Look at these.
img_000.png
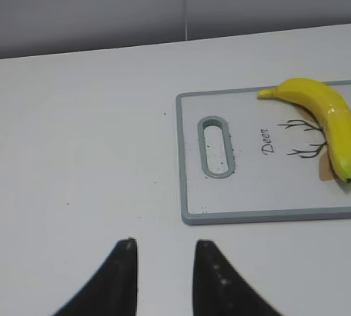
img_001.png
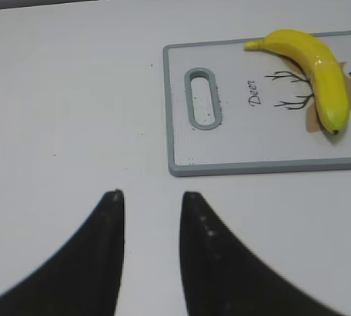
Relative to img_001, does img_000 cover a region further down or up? up
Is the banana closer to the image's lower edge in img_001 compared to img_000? no
